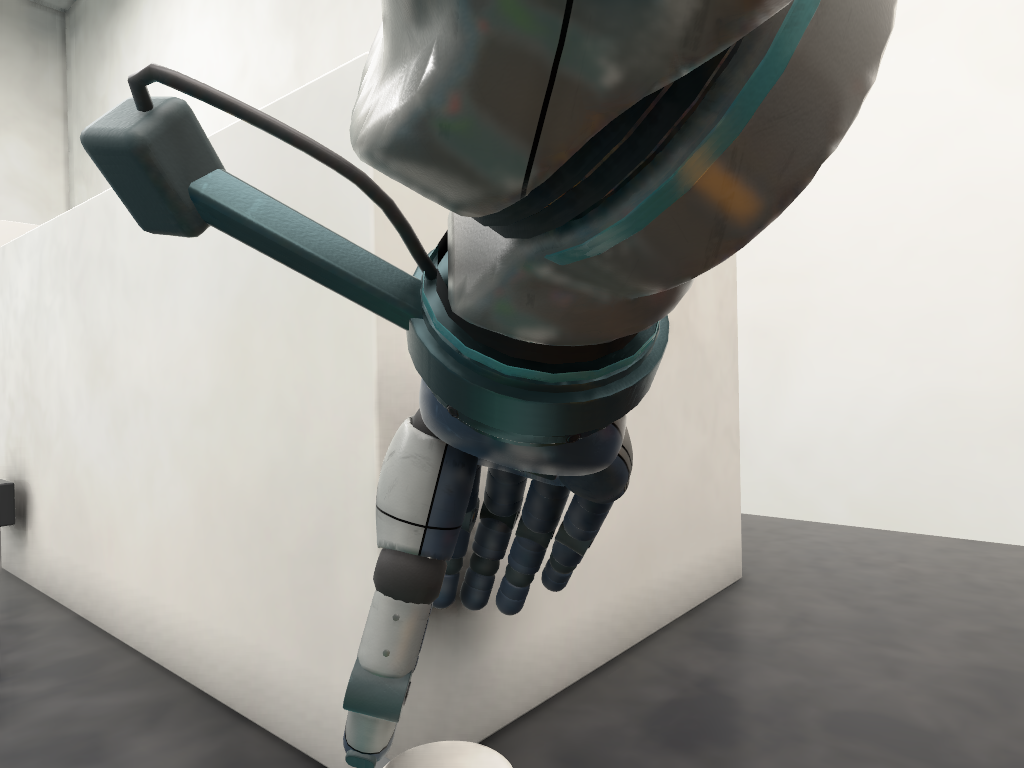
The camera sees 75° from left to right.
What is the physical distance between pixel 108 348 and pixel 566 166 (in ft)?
1.57

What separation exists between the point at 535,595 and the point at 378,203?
0.886 ft

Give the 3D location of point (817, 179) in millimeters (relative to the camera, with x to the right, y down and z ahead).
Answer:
(605, -405, 1323)

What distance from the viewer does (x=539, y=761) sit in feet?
1.03

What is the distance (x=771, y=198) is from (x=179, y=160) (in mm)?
117

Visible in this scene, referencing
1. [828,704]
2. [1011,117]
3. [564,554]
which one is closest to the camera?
[564,554]

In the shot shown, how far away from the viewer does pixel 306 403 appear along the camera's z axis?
316 millimetres

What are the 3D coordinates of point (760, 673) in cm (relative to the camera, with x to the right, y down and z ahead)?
(14.9, 17.4, 40.1)

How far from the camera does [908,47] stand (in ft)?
4.00

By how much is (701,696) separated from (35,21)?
5.22 m

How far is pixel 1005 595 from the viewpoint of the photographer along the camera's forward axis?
1.742ft

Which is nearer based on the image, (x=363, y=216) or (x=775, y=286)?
(x=363, y=216)

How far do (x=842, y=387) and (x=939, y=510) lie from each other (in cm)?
27.2

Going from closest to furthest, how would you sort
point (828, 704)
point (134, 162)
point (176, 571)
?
1. point (134, 162)
2. point (828, 704)
3. point (176, 571)

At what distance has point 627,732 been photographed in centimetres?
33.8

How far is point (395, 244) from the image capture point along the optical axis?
0.29 m

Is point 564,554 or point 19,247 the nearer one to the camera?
point 564,554

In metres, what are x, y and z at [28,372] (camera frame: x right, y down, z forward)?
(-0.434, -0.010, 0.599)

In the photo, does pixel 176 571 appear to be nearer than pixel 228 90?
Yes

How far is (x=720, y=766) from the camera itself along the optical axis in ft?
1.01

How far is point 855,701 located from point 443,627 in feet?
0.77

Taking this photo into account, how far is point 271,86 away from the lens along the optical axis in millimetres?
2609

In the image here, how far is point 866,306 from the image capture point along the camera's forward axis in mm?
1271
